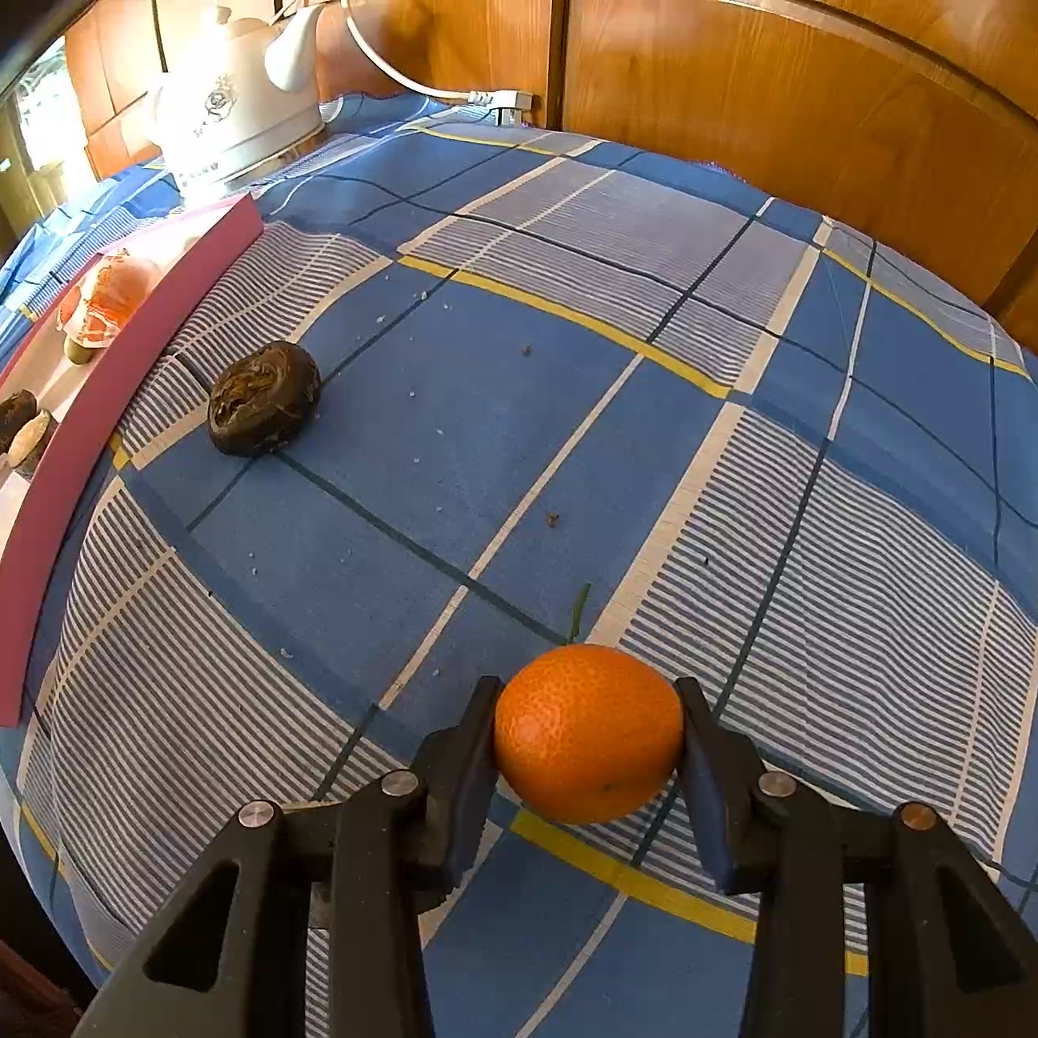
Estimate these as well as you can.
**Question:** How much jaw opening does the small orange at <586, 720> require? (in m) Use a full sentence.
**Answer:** The real-world width of the small orange at <586, 720> is close to 0.040 metres.

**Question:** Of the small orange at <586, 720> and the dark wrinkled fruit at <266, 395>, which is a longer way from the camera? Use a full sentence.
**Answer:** Between the small orange at <586, 720> and the dark wrinkled fruit at <266, 395>, the one lying at greater depth is the dark wrinkled fruit.

